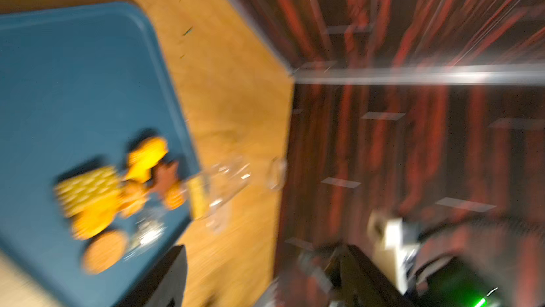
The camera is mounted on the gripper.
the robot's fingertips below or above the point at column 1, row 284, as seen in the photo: Above
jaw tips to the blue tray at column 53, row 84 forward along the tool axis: 14 centimeters
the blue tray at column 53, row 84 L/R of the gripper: Left
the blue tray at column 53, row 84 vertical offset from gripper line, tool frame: Up by 3 centimeters
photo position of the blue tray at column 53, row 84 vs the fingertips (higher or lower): Higher
